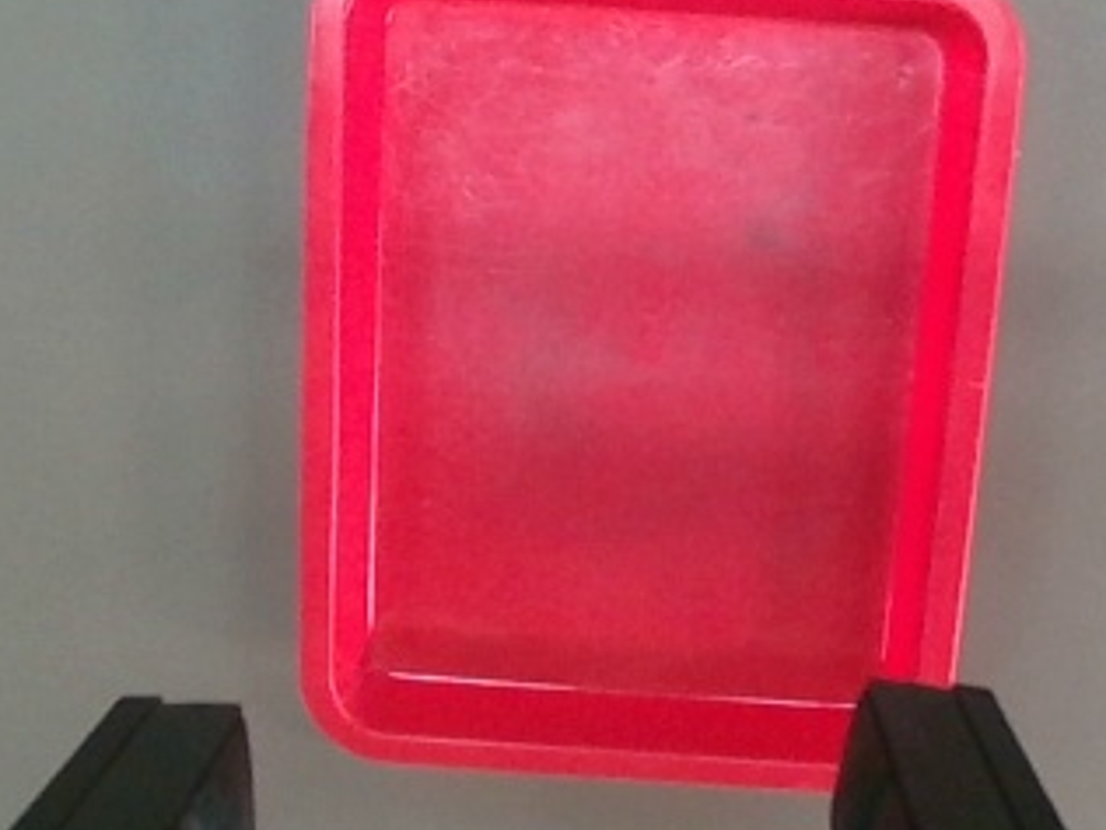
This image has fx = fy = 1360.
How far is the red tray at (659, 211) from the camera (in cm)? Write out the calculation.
Real size ≈ 26.1 cm
Opposite edges: (309, 340), (983, 383)
Size in the image = √((983 − 309)² + (383 − 340)²) = 675 px
Distance = focal length × real size / size in the image = 1360 × 26.1 / 675 = 52.6 cm
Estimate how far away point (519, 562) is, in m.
0.567
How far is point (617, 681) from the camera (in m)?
0.576
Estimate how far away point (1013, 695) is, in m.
0.575
